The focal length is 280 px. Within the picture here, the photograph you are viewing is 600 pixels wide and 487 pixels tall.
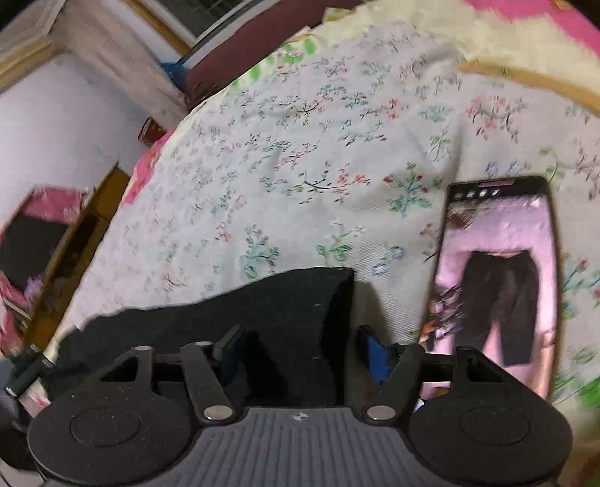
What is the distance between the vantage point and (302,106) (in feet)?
1.13

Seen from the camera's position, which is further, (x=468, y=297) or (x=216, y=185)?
(x=216, y=185)

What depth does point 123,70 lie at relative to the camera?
149.9 centimetres

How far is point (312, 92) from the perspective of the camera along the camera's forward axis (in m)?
0.35

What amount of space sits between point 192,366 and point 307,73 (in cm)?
47.0

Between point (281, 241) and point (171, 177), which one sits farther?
point (171, 177)

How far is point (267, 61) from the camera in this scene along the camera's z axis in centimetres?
61.5

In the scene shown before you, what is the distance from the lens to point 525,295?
0.10m

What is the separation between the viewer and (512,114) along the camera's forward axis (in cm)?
13.5

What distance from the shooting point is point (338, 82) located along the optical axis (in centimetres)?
32.6

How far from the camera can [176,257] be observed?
30.8 cm

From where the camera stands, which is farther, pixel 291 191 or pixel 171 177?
pixel 171 177

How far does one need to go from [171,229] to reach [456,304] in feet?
1.31

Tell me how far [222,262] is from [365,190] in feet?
0.43

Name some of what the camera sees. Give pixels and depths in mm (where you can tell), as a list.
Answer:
- pants [285, 300]
- floral sheet [300, 157]: 264 mm
- phone [499, 277]: 107 mm

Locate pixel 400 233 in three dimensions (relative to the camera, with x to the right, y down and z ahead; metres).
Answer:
(0.058, -0.017, 0.157)

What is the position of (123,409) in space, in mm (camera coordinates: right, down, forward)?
(-43, 35, 49)

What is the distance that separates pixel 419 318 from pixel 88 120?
8.479 ft
